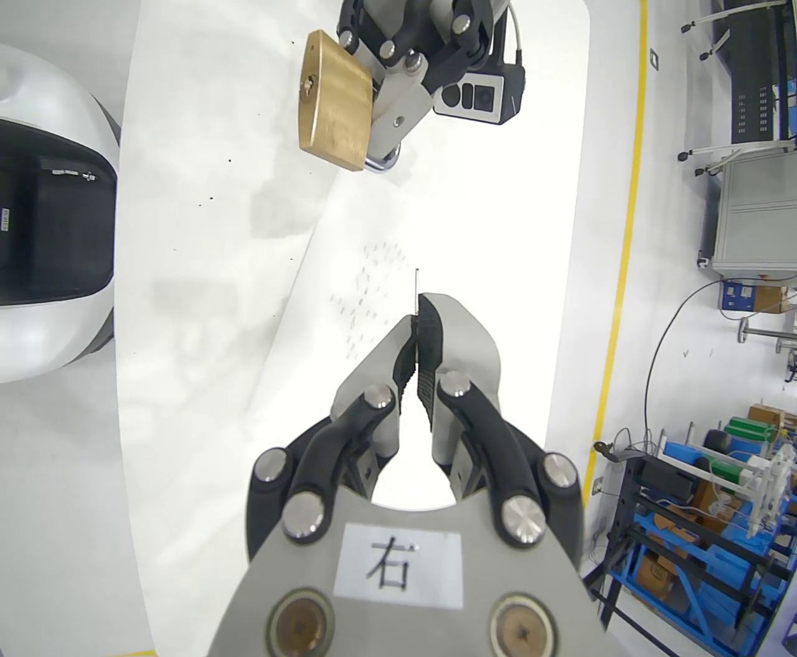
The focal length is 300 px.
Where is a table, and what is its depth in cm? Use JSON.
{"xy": [497, 248], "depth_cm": 42.9}
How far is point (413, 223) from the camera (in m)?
0.365
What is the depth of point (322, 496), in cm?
6.1
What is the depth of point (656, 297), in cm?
214.0
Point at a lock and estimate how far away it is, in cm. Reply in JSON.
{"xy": [334, 102], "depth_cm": 11.2}
